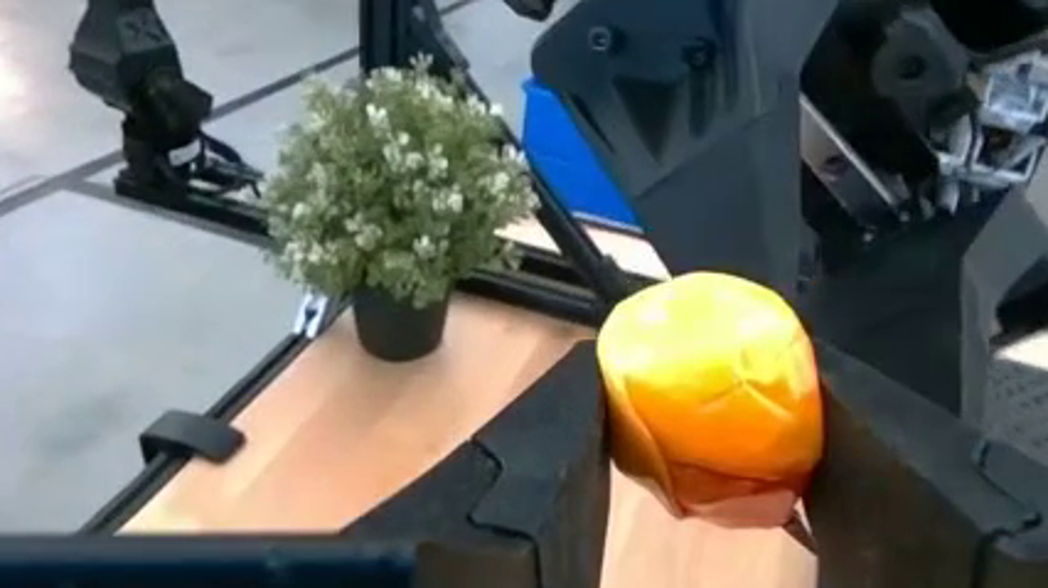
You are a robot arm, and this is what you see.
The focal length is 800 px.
Input: If a caption for this image read 'the orange toy fruit located at [704, 343] is on the left, the plant is on the right', would the caption contain an error?
Output: yes
Input: Going left to right through the image, is the orange toy fruit located at [704, 343] the first of the plant and the orange toy fruit located at [704, 343] you would count?
Output: no
Input: If a scanner read this picture from top to bottom, which of the orange toy fruit located at [704, 343] or the plant would get scanned last?
Output: the orange toy fruit
Input: Sorting by position in the frame with the highest in the image listed first, which of the plant or the orange toy fruit located at [704, 343] comes first?
Output: the plant
